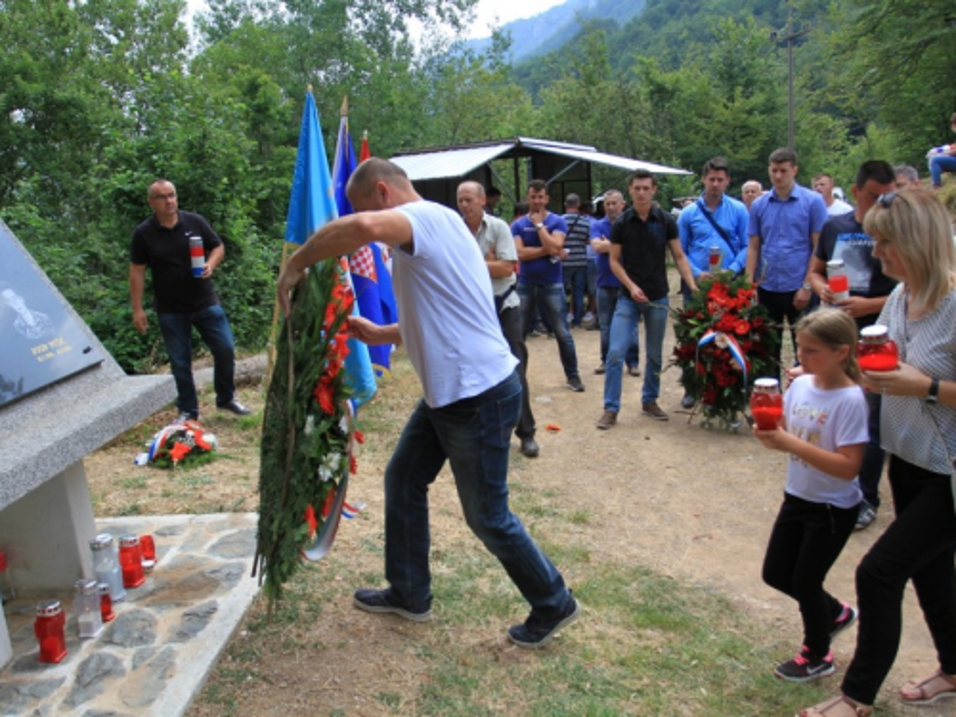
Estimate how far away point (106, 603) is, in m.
3.50
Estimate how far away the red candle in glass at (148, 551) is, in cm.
399.6
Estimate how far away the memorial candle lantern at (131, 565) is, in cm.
379.1
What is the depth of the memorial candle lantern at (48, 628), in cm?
317.0
